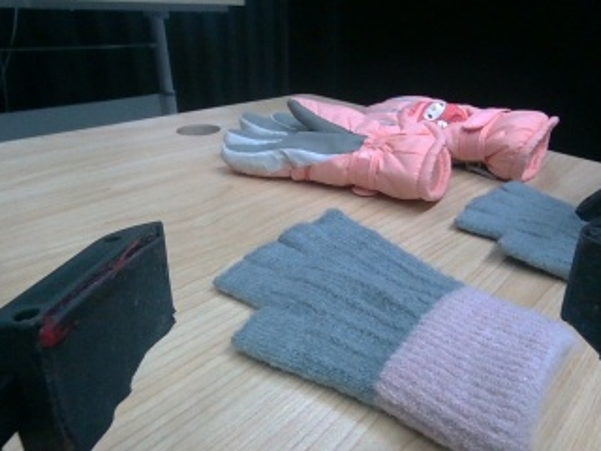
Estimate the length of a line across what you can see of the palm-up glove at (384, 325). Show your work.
Real span ≈ 15.4 cm
Edge pixels: (243, 260), (541, 398)
Span in pixels = sqrt((541 - 243)^2 + (398 - 260)^2) = 328 px
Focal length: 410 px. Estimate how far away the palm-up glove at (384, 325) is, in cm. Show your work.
Depth = focal length * real span / span in pixels = 410 * 15.4 / 328 = 19.2 cm
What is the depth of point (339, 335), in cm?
17.3
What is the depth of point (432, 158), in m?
0.289
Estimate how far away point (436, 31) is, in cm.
74.1
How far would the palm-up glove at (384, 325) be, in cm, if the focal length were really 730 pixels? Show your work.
Depth = focal length * real span / span in pixels = 730 * 15.4 / 328 = 34.3 cm
